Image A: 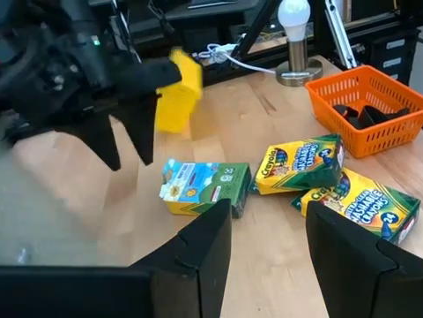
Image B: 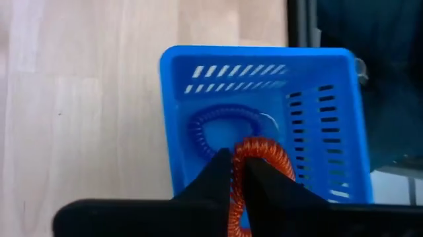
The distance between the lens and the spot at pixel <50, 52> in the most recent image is 12.5 centimeters.
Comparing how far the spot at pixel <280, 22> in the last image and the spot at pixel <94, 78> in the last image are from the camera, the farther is the spot at pixel <280, 22> in the last image.
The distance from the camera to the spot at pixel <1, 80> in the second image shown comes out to 11.6 centimeters.
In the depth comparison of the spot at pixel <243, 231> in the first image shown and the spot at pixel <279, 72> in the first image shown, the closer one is the spot at pixel <243, 231> in the first image shown.
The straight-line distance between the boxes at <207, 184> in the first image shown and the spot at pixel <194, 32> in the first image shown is 75.4 centimeters.
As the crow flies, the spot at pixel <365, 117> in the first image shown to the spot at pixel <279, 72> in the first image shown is 26.2 centimeters.
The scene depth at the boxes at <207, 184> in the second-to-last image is 36.0 centimeters.
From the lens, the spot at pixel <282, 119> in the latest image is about 18.2 centimeters away.
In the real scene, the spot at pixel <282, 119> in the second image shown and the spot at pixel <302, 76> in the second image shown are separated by 4.4 centimeters, point to point.
